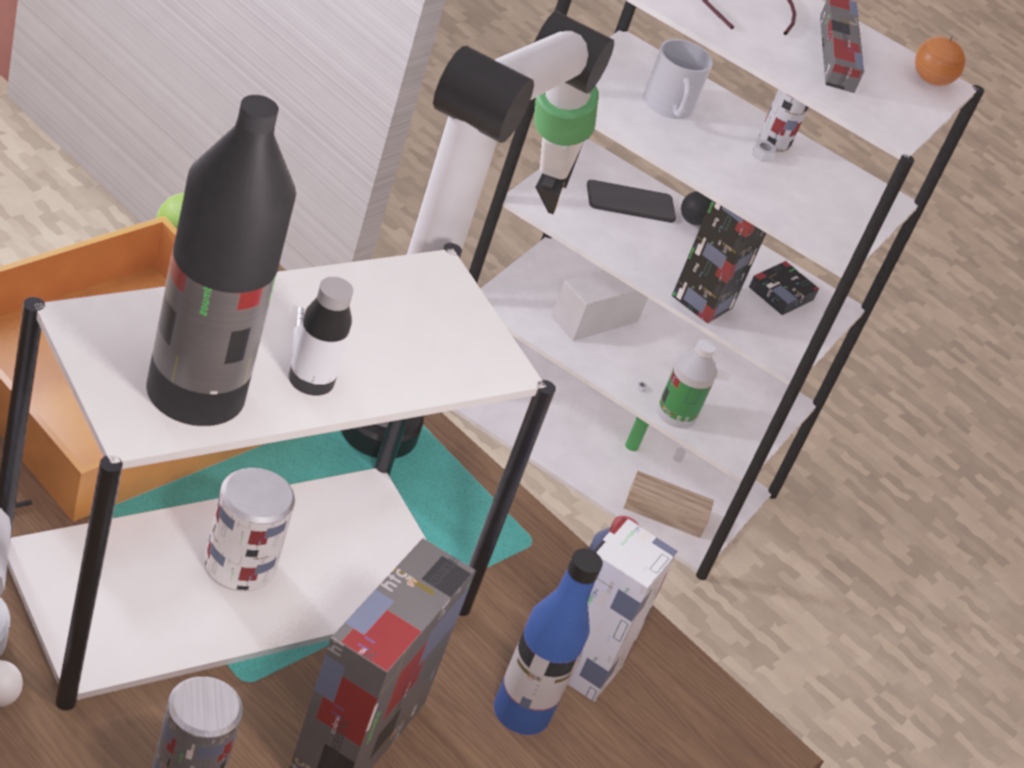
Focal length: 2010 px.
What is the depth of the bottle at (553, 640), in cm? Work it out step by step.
Real size ≈ 5.8 cm
Edge pixels: (524, 628), (580, 652)
Size in the image = √((580 - 524)² + (652 - 628)²) = 61 px
Depth = focal length × real size / size in the image = 2010 × 5.8 / 61 = 191.1 cm
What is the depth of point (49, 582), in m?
1.972
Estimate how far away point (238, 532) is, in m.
1.969
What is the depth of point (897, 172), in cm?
277.1
